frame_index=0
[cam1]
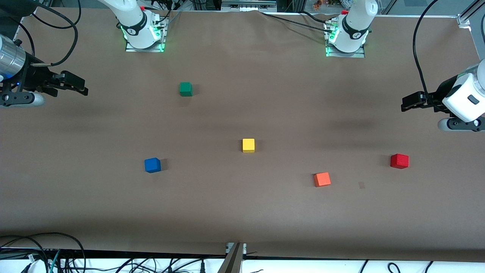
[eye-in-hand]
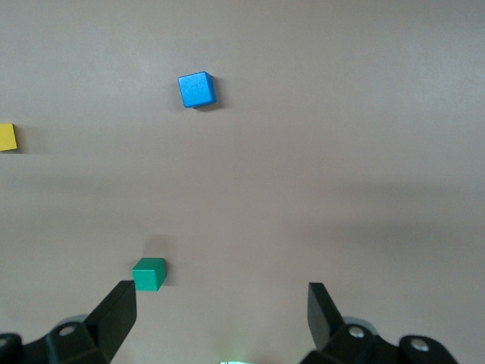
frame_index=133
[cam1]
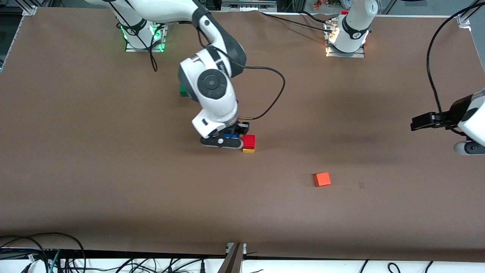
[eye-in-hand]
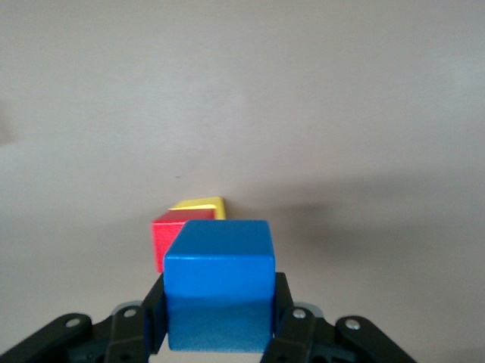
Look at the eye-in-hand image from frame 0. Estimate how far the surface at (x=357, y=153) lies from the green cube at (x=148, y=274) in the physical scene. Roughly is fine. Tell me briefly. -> Somewhere around 460 millimetres.
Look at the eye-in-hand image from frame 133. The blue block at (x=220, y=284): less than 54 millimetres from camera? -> nope
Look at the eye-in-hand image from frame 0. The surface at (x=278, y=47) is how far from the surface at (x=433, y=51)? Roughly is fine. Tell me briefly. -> 256 millimetres or so.
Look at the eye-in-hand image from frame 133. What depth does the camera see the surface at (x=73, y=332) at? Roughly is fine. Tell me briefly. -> 102 millimetres or so.
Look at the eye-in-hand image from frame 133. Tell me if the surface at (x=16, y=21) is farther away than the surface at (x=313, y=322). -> yep
